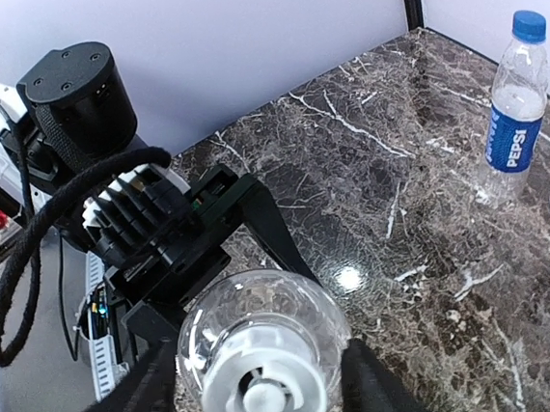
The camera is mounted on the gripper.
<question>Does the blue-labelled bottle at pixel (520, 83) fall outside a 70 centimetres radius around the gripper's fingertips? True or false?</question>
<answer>false</answer>
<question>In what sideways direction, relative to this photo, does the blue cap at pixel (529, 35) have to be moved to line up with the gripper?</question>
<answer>left</answer>
